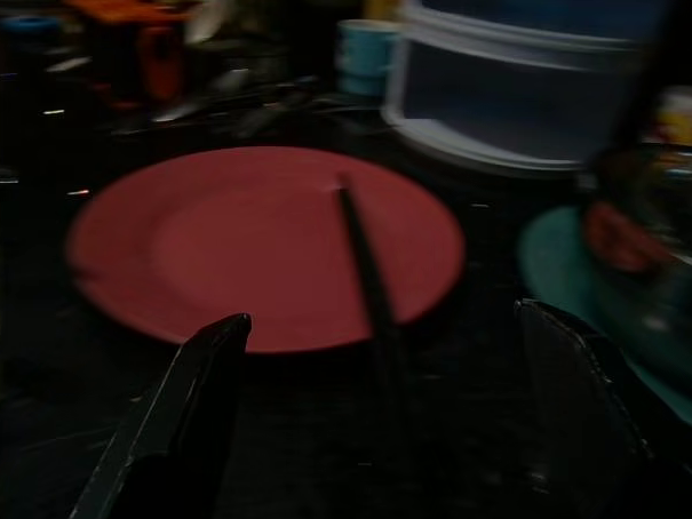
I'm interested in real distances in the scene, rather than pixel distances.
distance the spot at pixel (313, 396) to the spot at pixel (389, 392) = 0.029 m
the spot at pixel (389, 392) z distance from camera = 0.180 m
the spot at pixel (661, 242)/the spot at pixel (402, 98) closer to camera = the spot at pixel (661, 242)
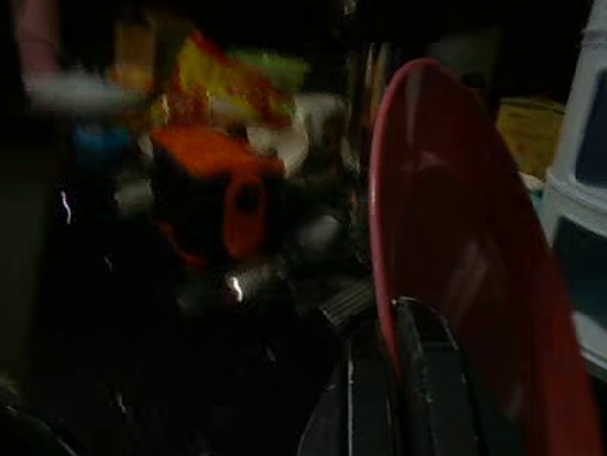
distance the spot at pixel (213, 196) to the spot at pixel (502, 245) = 0.301 m
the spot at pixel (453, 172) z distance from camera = 0.192 m
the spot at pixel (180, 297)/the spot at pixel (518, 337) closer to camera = the spot at pixel (518, 337)
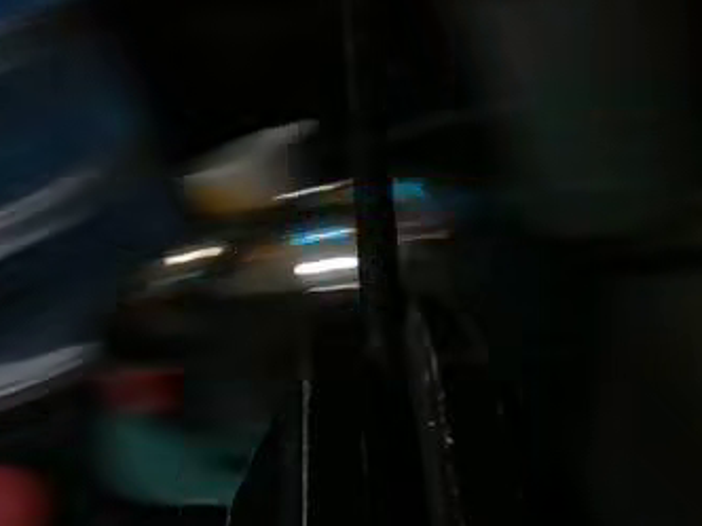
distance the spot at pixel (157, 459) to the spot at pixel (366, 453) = 0.285 m
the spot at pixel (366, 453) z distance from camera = 0.078 m
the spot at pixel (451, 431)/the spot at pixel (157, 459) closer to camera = the spot at pixel (451, 431)
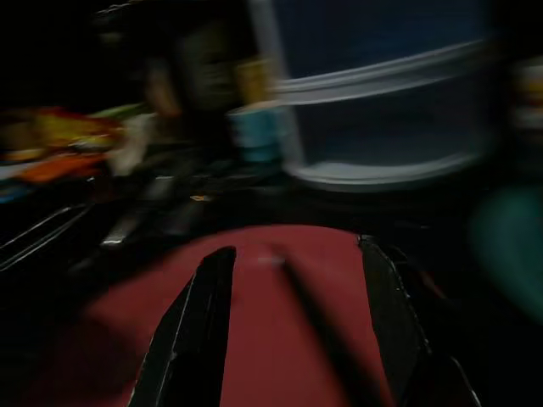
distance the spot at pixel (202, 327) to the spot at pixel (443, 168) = 0.297 m
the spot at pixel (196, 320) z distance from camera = 0.074 m
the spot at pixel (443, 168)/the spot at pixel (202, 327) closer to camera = the spot at pixel (202, 327)
